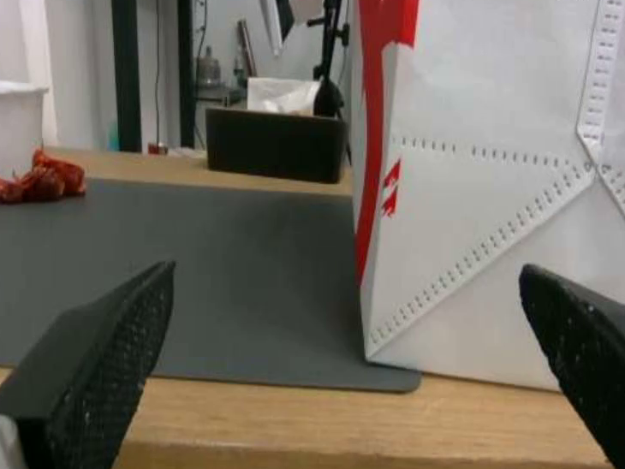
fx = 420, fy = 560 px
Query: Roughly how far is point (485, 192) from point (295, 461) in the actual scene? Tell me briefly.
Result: Around 0.128 meters.
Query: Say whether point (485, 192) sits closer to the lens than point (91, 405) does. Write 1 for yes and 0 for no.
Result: 0
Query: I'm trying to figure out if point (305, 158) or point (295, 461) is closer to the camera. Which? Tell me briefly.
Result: Closer: point (295, 461)
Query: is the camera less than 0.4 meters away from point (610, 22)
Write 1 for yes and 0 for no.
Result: 1
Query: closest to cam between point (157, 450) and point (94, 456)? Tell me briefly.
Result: point (94, 456)
